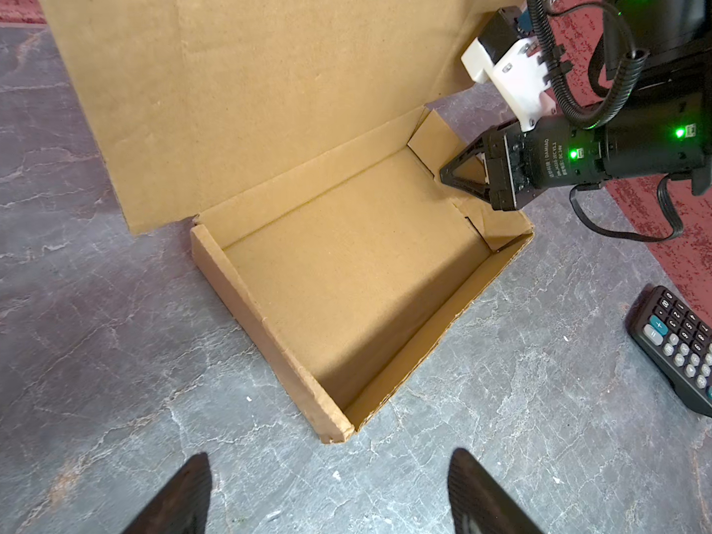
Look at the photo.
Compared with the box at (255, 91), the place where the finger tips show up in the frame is lower.
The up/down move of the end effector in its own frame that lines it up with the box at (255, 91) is 9.0 cm up.
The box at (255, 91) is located 16.3 cm from the end effector's fingertips.
